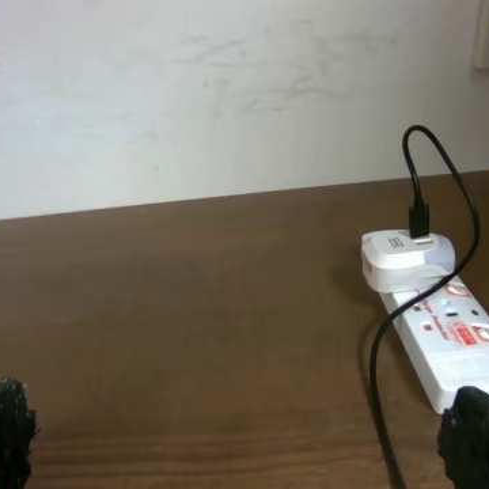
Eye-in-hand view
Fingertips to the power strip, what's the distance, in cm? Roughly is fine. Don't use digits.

Twenty-five centimetres

